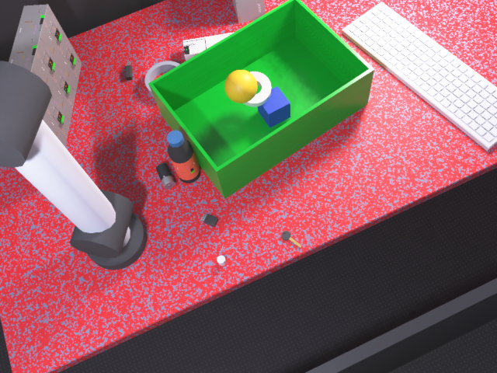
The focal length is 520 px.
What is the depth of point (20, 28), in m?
1.08
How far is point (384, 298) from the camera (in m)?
1.62
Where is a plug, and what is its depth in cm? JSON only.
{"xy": [210, 220], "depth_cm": 104.7}
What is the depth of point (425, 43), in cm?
118.3
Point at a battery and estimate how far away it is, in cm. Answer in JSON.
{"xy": [165, 176], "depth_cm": 108.1}
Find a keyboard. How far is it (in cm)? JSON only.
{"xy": [429, 71], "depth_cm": 114.8}
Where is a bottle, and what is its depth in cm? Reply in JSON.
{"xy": [182, 157], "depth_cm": 100.5}
